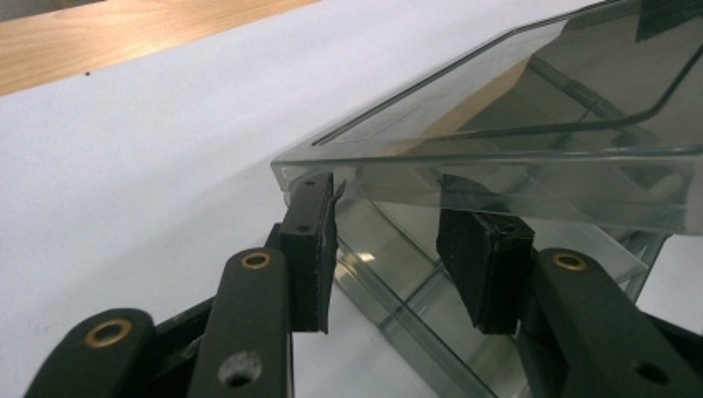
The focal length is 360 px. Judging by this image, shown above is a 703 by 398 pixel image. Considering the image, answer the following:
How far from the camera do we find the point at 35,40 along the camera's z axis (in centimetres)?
24.6

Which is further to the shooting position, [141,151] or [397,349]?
[141,151]

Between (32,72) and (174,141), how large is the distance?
4.92 inches

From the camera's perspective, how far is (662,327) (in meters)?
0.06

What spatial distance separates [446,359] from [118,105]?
220 millimetres

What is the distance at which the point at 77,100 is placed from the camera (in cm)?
20.1

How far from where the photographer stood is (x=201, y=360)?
0.05 metres

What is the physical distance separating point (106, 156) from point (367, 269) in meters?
0.15

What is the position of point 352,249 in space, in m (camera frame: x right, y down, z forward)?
(0.001, 0.026, 0.180)

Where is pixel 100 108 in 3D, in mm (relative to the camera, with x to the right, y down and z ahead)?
(-141, -51, 201)

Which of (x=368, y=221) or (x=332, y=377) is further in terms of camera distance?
(x=368, y=221)

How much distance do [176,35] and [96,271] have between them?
7.87 inches

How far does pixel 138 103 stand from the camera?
0.21 m

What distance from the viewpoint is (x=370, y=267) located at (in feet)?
0.58

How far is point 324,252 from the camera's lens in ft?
0.27

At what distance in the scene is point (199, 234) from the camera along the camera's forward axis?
17.1 cm

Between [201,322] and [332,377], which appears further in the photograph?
[332,377]
